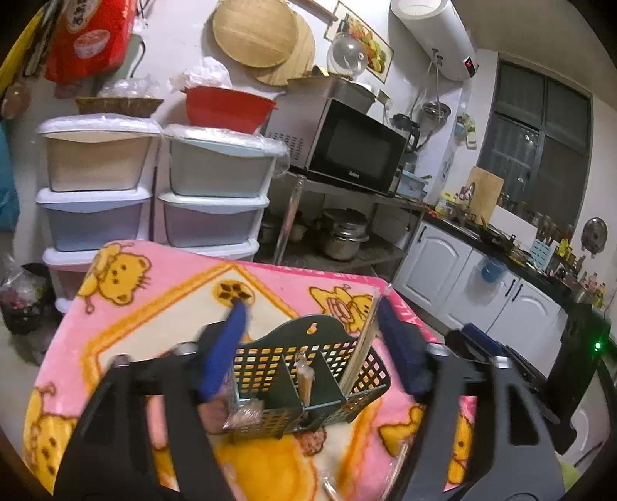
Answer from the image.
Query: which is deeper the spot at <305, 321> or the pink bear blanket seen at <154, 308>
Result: The pink bear blanket seen at <154, 308>.
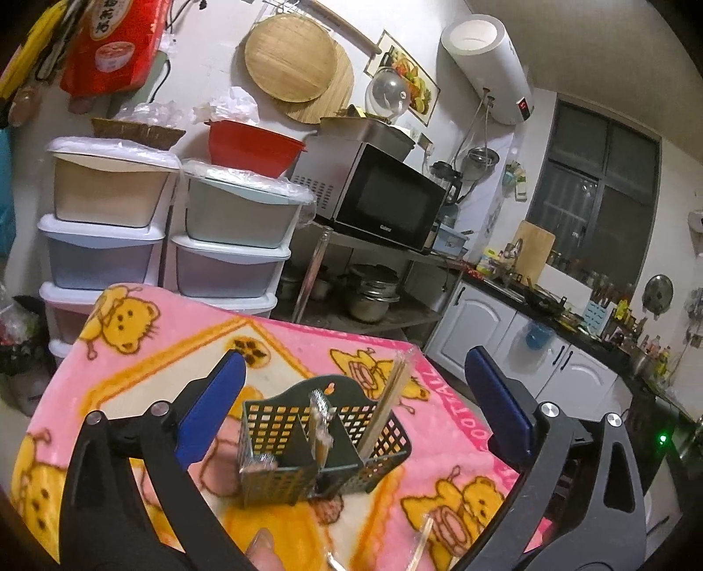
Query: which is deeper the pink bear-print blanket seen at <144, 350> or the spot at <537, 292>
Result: The spot at <537, 292>.
